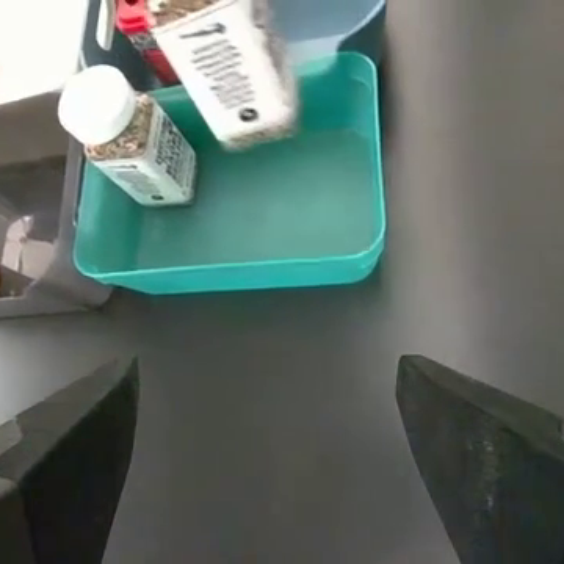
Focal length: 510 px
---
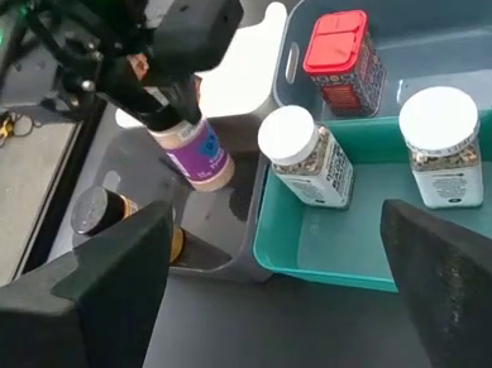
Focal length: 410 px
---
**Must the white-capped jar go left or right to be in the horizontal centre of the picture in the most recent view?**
left

